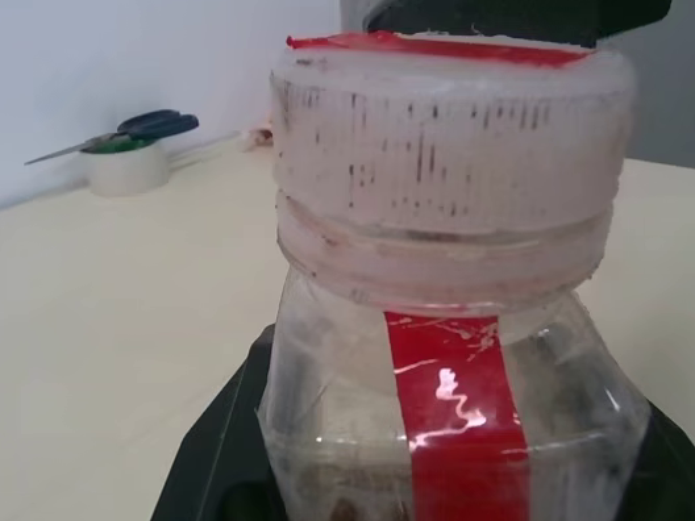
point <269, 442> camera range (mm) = 61
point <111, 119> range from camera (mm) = 618
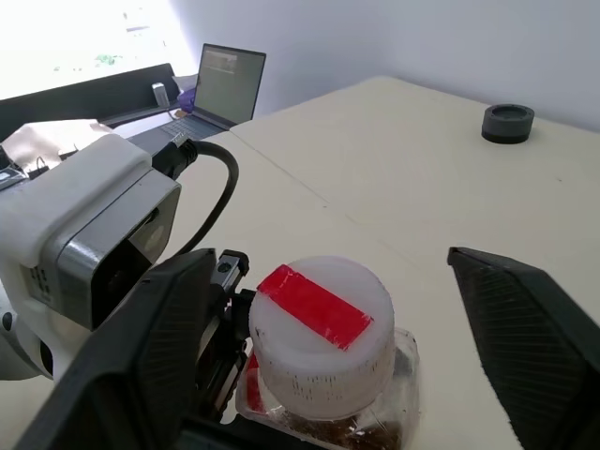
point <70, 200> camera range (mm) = 98
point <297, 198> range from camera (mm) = 489
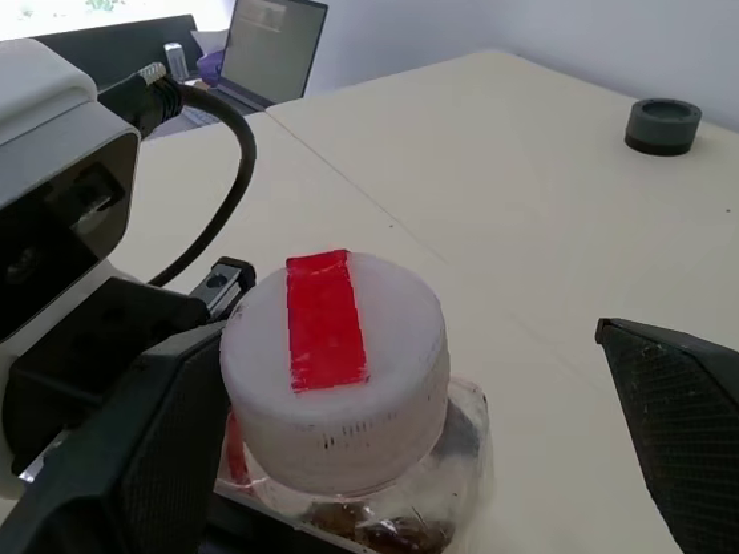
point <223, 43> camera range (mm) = 1047
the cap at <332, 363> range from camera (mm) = 81
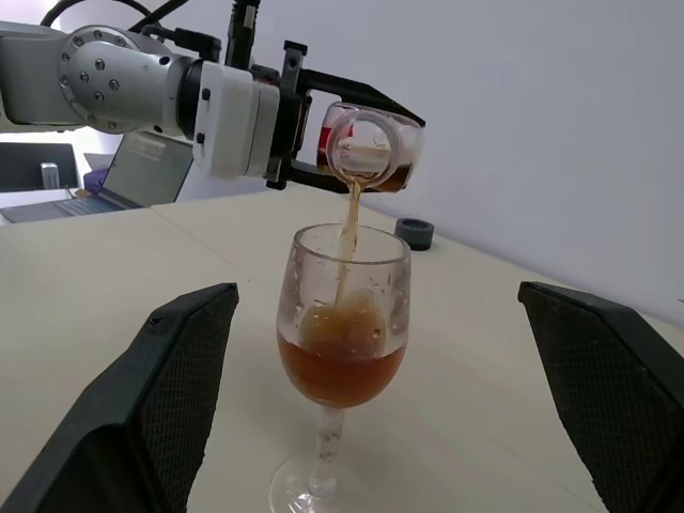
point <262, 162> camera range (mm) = 201
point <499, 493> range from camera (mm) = 282
